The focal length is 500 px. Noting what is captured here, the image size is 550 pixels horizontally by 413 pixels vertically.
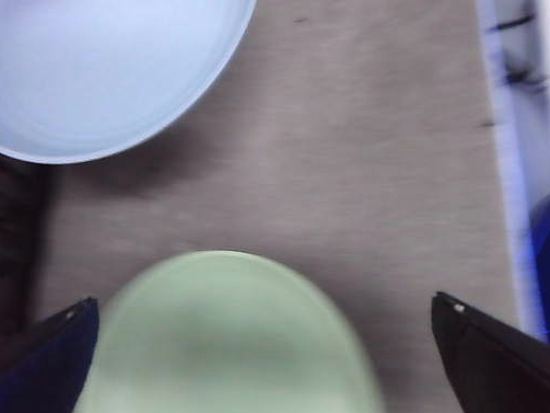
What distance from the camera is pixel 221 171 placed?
368 millimetres

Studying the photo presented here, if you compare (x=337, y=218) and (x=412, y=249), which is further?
(x=337, y=218)

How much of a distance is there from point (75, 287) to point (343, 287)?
8.50 inches

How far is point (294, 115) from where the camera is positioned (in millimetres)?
359

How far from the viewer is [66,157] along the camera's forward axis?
273mm

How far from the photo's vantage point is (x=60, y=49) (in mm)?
323

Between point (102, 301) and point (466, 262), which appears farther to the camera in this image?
point (102, 301)

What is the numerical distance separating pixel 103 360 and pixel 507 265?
26.9 centimetres

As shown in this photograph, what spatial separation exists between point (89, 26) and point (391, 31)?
0.670ft

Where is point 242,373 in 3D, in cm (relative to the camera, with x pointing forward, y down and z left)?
(31.4, 10.5, 2.1)

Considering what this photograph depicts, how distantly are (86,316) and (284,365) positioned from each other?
221 mm

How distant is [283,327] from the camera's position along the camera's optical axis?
30.8 cm

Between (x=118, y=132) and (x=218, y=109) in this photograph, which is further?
(x=218, y=109)

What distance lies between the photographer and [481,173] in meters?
0.300

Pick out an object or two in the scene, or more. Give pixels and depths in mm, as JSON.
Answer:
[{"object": "green plate", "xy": [231, 368], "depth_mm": 318}]

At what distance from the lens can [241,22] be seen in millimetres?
285

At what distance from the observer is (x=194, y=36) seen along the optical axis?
1.024 ft

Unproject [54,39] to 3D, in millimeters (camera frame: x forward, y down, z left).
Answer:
(323, -108, 144)
